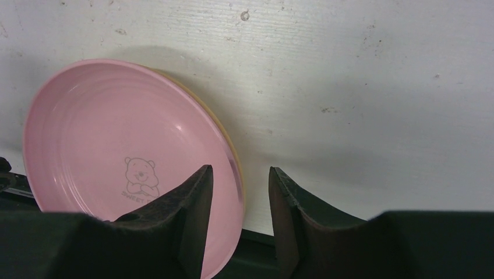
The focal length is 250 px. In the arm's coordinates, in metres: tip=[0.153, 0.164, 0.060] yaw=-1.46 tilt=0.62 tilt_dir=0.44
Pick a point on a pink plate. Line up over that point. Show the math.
Pink plate: pixel (116, 139)
Spot straight below the gripper: (257, 141)
Offset right in the image ≈ -0.115 m
Offset up in the image ≈ -0.001 m
Image right, in the arm's axes = (cos(yaw), sin(yaw)) = (cos(-1.46), sin(-1.46)) = (0.111, -0.994)
Image up, in the arm's axes = (-sin(yaw), cos(yaw)) = (0.994, 0.111)
Move = offset right × image right + offset up × image up = -0.115 × (0.111, -0.994) + (-0.001) × (0.994, 0.111) = (-0.014, 0.114) m
Goal = tip + move = (0.153, 0.164) + (-0.014, 0.114) = (0.139, 0.278) m
Distance to move = √((-0.014)² + 0.114²) = 0.115 m
Lined up before moving (within 0.02 m)? 0.115 ≥ 0.02, so no
